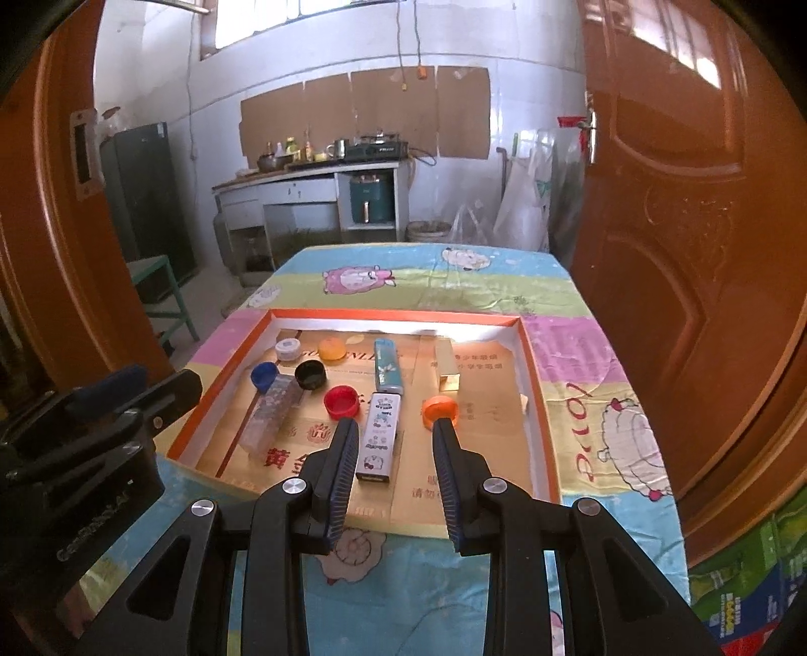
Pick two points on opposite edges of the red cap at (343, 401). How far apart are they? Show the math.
Actual size ≈ 3.2 cm
Endpoints: (323, 405), (359, 399)
Size in pixels = √((359 − 323)² + (405 − 399)²) = 36 px
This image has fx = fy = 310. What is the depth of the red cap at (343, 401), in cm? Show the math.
Distance from the camera = focal length × actual size / size in pixels = 310 × 3.2 / 36 = 27.6 cm
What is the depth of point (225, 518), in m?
0.065
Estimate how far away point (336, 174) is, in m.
1.450
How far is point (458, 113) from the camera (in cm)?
153.9
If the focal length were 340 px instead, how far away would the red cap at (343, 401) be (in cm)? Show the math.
Distance from the camera = focal length × actual size / size in pixels = 340 × 3.2 / 36 = 30.2 cm
